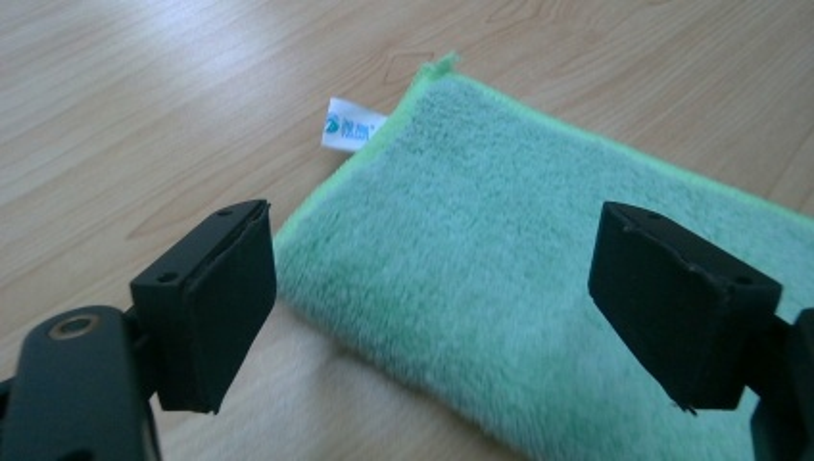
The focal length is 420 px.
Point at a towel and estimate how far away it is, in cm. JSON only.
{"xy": [436, 244], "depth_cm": 15.5}
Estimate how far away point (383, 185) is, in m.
0.164
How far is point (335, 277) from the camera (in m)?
0.145
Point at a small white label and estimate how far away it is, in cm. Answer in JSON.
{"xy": [354, 121], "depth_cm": 17.5}
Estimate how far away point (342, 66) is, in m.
0.201
